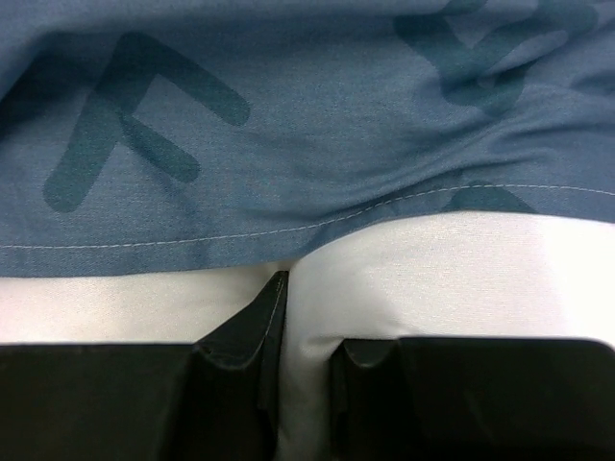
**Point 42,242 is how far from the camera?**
12.9 cm

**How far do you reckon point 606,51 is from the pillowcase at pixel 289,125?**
10.6 cm

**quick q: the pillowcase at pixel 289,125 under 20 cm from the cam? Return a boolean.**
true

